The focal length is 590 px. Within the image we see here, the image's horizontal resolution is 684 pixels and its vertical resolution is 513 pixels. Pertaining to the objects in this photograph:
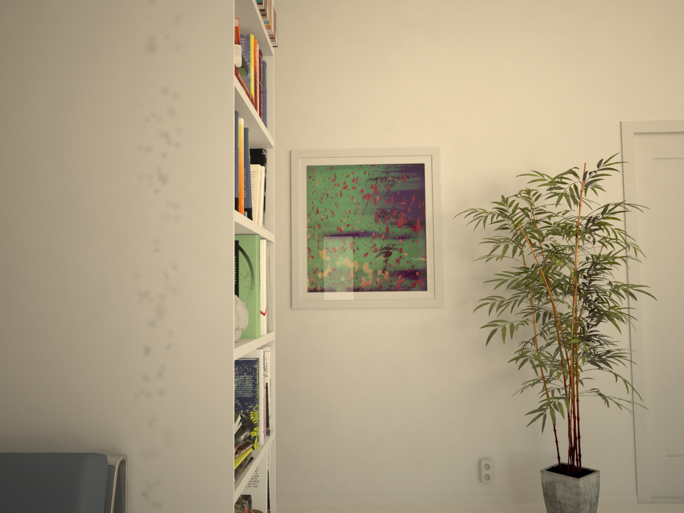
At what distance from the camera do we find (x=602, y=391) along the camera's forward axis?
10.3 ft

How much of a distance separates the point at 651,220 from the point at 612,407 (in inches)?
40.7

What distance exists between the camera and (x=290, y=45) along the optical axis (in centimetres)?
334

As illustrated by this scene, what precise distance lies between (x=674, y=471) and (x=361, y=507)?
1669 mm

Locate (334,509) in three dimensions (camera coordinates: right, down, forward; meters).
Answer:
(-0.04, 1.33, 3.05)

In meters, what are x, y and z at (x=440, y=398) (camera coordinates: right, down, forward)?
(0.53, 0.78, 3.18)

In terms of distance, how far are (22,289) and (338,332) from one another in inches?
75.2

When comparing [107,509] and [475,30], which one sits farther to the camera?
[475,30]

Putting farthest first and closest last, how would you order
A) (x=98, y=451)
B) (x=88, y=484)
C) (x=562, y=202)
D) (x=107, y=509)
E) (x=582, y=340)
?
(x=562, y=202) → (x=582, y=340) → (x=98, y=451) → (x=107, y=509) → (x=88, y=484)

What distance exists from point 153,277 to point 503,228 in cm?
186

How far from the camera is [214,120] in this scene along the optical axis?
1.53 metres

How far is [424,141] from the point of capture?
3.27 meters

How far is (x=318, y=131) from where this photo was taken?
3.30m

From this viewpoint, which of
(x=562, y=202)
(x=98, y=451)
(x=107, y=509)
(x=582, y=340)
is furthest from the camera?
(x=562, y=202)

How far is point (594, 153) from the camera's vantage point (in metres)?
3.23

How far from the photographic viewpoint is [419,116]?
3.28 meters

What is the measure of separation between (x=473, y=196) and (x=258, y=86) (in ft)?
5.13

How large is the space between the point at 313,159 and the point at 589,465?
220 centimetres

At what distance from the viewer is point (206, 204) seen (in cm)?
152

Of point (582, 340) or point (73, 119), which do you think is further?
point (582, 340)

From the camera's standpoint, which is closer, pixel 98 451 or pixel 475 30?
pixel 98 451

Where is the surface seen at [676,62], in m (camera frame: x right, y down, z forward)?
(1.83, -1.04, 3.25)

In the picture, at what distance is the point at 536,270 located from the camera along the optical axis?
2742 millimetres
